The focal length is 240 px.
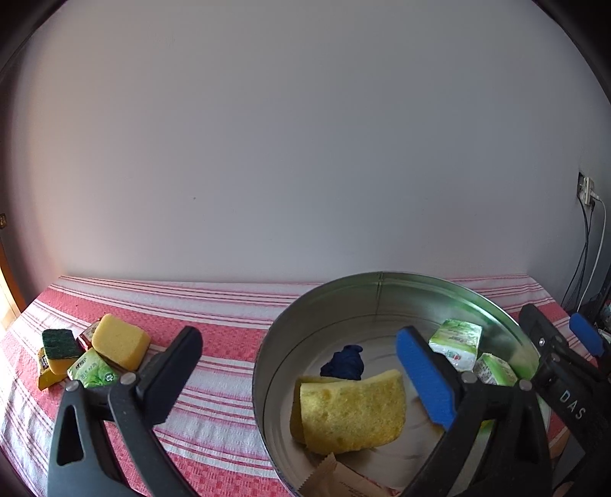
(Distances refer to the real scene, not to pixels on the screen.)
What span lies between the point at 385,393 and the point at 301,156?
0.262 m

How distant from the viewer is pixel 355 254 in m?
0.330

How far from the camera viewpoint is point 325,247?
0.326 m

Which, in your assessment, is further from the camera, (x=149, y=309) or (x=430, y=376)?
(x=149, y=309)

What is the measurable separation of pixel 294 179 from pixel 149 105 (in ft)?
0.818

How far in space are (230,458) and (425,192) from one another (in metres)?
0.368

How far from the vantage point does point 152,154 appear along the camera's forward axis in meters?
0.264

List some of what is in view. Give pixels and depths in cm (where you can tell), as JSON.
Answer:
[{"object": "green-topped scouring sponge", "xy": [59, 350]}, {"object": "green tissue pack", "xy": [94, 371]}, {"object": "round metal tin", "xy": [325, 302], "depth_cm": 22.8}, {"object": "cloth", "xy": [214, 306], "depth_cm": 29.4}, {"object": "yellow sponge", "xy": [120, 342], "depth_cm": 18.1}]

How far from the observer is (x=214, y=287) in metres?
0.332

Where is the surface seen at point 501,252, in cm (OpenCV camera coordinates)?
(38.5, -2.0, 32.9)

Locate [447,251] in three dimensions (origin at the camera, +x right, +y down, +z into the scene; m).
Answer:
(0.237, -0.018, 0.328)

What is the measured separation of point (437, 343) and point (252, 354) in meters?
0.186

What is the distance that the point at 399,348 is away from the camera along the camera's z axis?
0.106 meters

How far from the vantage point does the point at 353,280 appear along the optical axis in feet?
0.759

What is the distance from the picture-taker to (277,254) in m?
0.333

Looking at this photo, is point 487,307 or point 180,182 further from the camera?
point 180,182

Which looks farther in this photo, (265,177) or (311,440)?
(265,177)

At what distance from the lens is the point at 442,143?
24.8 cm
